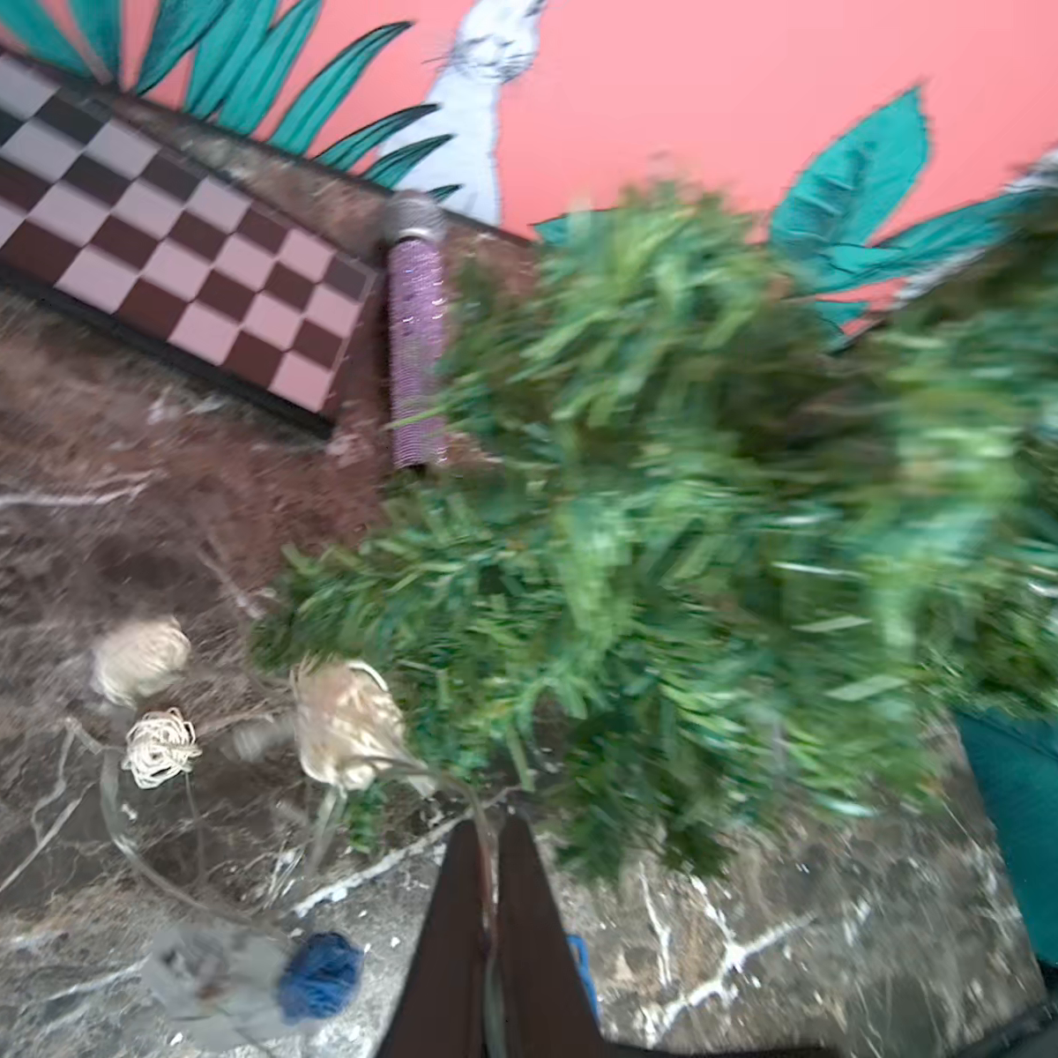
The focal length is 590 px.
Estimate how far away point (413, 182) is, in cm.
57.4
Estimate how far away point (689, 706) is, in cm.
18.9
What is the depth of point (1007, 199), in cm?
67.8
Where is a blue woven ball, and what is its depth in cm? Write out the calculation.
Pixel: (320, 979)
Opposite edges: (289, 961), (350, 1002)
Apparent size = √((350 - 289)² + (1002 - 961)²) = 73 px
Physical size ≈ 2.6 cm
Distance from the camera = focal length · physical size / apparent size = 590 · 2.6 / 73 = 21.0 cm
